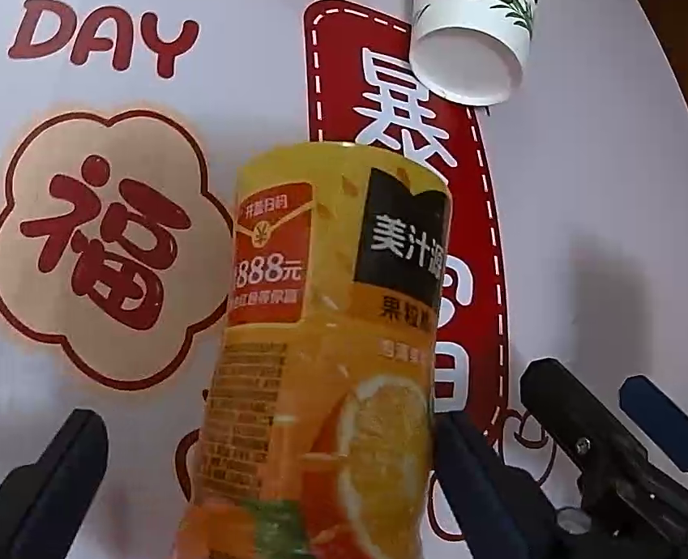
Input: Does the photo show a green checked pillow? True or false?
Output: False.
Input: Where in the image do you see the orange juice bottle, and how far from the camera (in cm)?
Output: x=324, y=411, 10 centimetres
